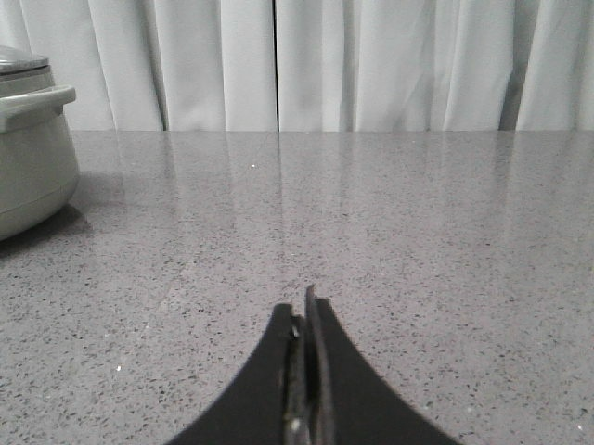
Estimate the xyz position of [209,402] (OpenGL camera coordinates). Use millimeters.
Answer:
(-41, -93, -224)

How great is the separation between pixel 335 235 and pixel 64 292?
0.21m

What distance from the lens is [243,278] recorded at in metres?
0.33

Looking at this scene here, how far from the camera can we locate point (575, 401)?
0.22 metres

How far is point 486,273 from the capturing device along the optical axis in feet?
1.08

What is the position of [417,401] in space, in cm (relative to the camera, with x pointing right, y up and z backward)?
(5.9, -9.2, -22.2)

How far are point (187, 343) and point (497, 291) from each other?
0.673ft

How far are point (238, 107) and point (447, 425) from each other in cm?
63.3

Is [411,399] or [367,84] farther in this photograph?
[367,84]

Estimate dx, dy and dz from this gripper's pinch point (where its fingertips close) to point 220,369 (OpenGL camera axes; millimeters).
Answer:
(-42, -52, -129)

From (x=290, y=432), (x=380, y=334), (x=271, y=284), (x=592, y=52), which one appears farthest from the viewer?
(x=592, y=52)

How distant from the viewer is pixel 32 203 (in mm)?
382

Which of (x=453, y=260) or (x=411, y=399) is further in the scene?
(x=453, y=260)

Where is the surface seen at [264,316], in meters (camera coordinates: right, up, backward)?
(-0.018, -0.066, -0.289)

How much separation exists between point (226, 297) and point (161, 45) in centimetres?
54.7

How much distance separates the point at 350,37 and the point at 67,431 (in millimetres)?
644

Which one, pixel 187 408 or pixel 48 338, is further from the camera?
pixel 48 338

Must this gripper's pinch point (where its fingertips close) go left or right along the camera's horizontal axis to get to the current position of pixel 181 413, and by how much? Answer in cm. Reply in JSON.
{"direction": "left", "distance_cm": 5.6}

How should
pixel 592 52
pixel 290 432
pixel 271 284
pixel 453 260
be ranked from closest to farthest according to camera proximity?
pixel 290 432
pixel 271 284
pixel 453 260
pixel 592 52

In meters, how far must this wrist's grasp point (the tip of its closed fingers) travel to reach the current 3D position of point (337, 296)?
0.20

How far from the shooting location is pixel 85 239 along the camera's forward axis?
39.7 centimetres

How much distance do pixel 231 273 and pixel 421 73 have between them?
1.678 ft

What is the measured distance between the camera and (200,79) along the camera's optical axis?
750 mm

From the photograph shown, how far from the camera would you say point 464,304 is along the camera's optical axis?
0.30 metres

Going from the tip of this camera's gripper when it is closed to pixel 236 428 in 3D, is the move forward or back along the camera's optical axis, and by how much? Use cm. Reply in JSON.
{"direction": "back", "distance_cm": 5.2}

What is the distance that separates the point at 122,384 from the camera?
237 millimetres

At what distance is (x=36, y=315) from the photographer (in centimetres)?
29.5
